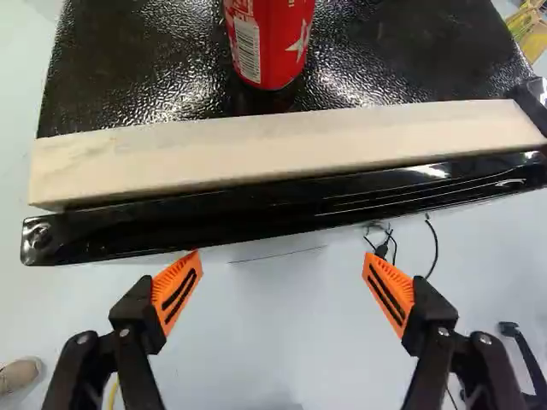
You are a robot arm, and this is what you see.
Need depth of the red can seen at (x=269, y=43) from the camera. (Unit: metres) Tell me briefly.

The range from the camera to the red can seen at (x=269, y=43) is 0.132 metres.

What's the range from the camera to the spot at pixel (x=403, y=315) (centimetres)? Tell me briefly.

Relative to the camera, the spot at pixel (x=403, y=315) sits at a depth of 12.1 centimetres.

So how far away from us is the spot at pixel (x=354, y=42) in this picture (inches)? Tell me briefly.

Measured from the camera, the spot at pixel (x=354, y=42) is 7.5 inches away.

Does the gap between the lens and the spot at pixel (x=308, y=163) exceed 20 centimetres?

no

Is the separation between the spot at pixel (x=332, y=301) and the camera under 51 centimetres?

no

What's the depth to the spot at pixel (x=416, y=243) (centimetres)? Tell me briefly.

The spot at pixel (x=416, y=243) has a depth from the camera of 100.9 centimetres.

